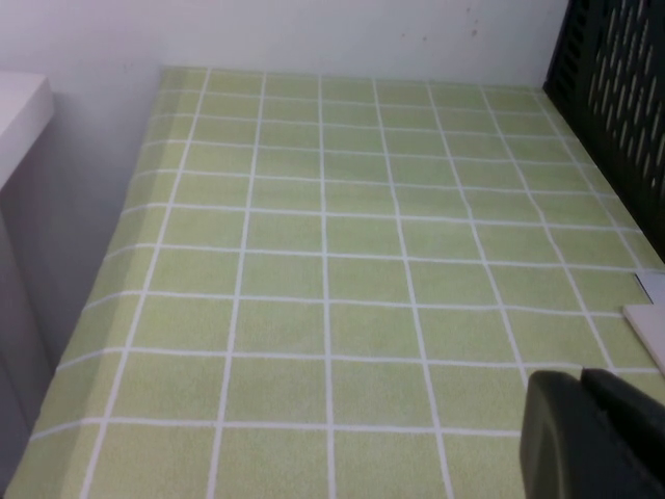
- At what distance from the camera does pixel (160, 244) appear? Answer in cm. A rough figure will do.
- roughly 37 cm
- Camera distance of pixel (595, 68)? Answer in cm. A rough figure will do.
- roughly 50 cm
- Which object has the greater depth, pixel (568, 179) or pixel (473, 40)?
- pixel (473, 40)
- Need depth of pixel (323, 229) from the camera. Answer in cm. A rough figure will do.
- roughly 39 cm
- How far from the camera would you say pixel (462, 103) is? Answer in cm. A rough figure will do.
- roughly 55 cm
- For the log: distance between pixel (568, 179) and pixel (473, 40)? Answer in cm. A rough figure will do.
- roughly 17 cm
